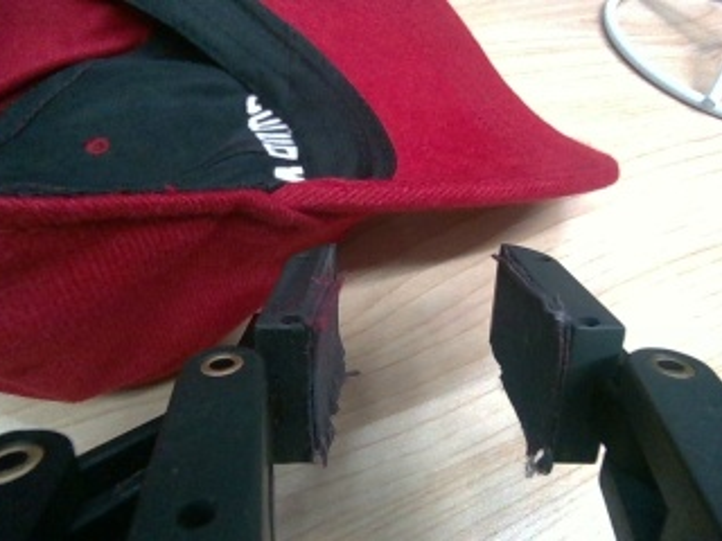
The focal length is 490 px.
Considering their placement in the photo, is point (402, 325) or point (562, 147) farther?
point (562, 147)

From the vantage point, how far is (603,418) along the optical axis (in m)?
0.075

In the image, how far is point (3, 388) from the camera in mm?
118

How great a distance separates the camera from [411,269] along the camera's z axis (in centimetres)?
16.0

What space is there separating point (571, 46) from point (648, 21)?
0.062 m

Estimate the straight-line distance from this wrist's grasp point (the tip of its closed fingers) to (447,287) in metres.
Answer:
0.048

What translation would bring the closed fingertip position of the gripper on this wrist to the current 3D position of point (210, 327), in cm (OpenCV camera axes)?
(-4.7, 1.1, 0.2)

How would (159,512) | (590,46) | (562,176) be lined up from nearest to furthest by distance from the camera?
1. (159,512)
2. (562,176)
3. (590,46)

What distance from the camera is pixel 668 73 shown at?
0.241 metres

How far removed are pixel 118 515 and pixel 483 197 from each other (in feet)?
0.396

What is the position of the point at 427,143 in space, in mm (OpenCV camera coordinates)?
(25, -48, 184)

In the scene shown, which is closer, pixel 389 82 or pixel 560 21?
pixel 389 82

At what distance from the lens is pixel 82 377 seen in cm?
11.3

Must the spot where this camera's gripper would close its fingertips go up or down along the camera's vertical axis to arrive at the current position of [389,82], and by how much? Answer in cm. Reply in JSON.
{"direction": "up", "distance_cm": 7.9}

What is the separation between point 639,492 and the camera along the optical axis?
6.7 centimetres

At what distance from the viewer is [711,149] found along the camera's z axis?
209mm

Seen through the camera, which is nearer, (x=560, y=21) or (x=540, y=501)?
(x=540, y=501)

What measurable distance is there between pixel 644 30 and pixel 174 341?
29.1 centimetres

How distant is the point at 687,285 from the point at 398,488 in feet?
0.402

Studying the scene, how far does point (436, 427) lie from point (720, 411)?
0.260 ft

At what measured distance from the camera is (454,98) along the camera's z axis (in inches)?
7.82

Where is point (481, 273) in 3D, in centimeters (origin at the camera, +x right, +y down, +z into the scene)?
(4.0, 0.1, 16.1)

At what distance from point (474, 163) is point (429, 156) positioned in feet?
0.054

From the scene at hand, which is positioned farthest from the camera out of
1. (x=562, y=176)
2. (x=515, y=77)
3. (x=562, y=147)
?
(x=515, y=77)

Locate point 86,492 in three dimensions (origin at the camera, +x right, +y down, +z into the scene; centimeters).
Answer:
(-3.5, 2.9, 6.3)

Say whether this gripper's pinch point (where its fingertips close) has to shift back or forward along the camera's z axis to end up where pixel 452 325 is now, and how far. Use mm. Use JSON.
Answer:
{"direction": "forward", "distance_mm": 38}

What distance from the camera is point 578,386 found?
7.5cm
